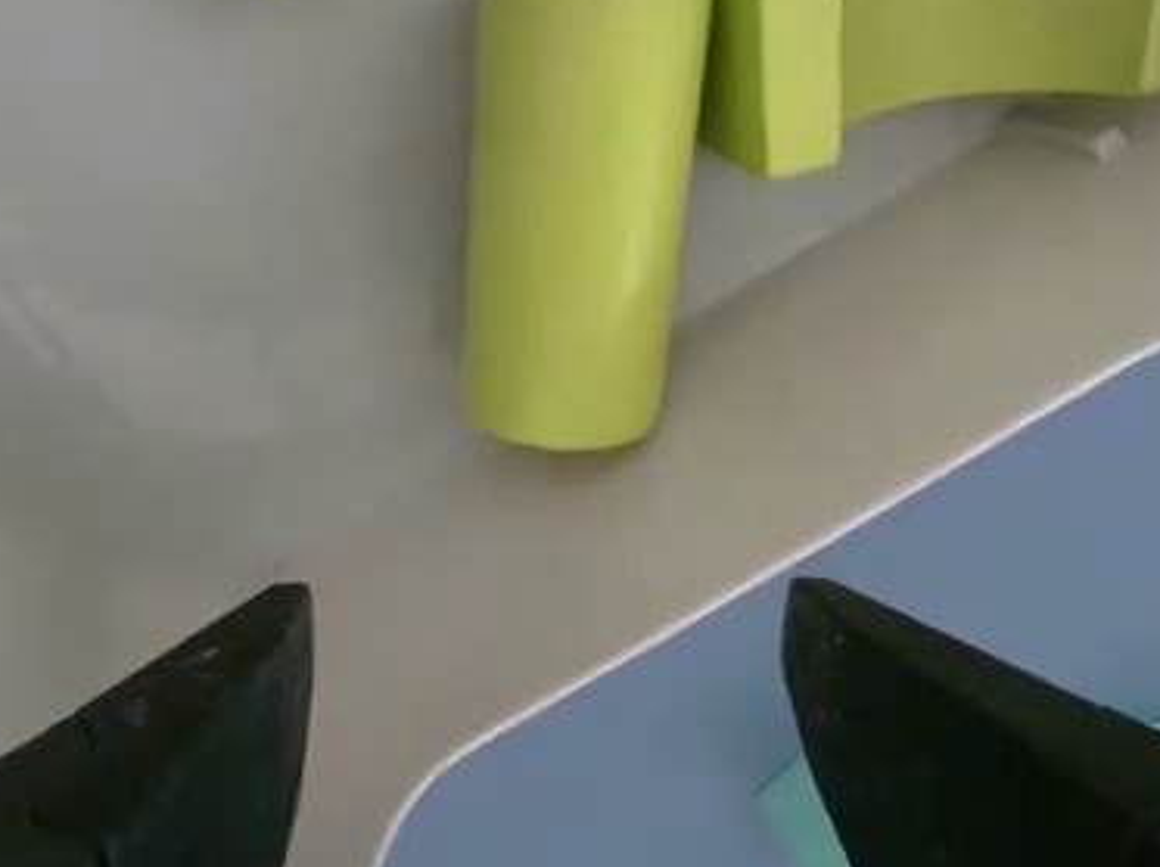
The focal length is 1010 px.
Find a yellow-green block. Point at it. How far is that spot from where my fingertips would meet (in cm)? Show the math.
Where the fingertips would meet: pixel (549, 627), depth ≈ 11.0 cm
Yellow-green block: pixel (589, 38), depth ≈ 11.7 cm
Ahead = object depth − fingertip depth = 11.7 − 11.0 = 0.7 cm
Right of the fingertips ≈ 0.5 cm
Down from the fingertips ≈ -6.7 cm
Total distance = √(ahead² + right² + down²) = √(0.7² + 0.5² + (-6.7)²) = 6.8 cm
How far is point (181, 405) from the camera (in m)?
0.15
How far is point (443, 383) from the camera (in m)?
0.16
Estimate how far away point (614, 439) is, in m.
0.14
